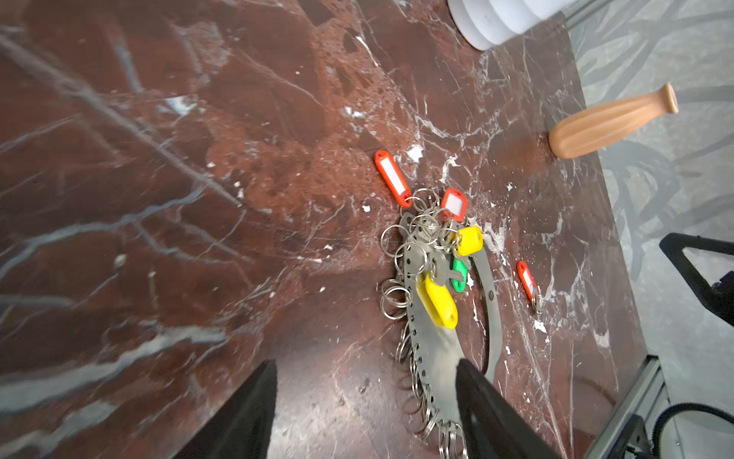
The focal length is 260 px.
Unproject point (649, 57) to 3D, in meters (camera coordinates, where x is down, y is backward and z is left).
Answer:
(-0.326, -0.525, -0.579)

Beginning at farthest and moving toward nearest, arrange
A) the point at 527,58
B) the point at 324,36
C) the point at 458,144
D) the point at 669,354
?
the point at 669,354, the point at 527,58, the point at 458,144, the point at 324,36

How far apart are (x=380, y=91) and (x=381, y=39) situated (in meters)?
0.052

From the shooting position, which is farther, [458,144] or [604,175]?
[604,175]

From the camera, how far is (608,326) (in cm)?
41.9

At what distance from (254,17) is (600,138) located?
44.8 cm

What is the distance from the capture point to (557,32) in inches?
21.14

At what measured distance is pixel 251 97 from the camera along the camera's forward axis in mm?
160

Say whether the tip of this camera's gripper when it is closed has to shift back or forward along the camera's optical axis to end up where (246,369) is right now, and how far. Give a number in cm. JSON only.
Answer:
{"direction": "forward", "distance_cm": 4.0}

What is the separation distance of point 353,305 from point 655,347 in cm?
72.8

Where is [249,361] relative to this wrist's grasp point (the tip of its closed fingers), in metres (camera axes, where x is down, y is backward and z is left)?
(0.014, -0.041, 0.061)

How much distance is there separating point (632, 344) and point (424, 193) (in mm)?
538

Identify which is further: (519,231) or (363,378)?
(519,231)

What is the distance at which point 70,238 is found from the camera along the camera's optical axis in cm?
10.8

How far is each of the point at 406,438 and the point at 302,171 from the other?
184 millimetres

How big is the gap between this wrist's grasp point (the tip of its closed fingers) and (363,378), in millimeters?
85

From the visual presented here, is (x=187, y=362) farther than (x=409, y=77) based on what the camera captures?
No

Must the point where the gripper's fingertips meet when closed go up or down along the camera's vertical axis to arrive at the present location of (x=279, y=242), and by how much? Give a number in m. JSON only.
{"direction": "up", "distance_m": 0.043}

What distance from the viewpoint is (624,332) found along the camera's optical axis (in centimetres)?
45.2

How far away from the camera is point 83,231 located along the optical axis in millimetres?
110

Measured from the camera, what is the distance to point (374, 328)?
18.0 centimetres

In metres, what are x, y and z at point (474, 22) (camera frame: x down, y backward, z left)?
(-0.221, -0.296, -0.125)

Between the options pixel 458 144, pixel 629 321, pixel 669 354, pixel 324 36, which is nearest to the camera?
pixel 324 36

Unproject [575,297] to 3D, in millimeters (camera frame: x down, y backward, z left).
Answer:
(92, -368, -300)

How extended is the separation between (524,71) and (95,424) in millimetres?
561

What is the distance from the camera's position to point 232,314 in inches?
5.30

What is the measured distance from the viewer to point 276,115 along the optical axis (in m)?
0.167
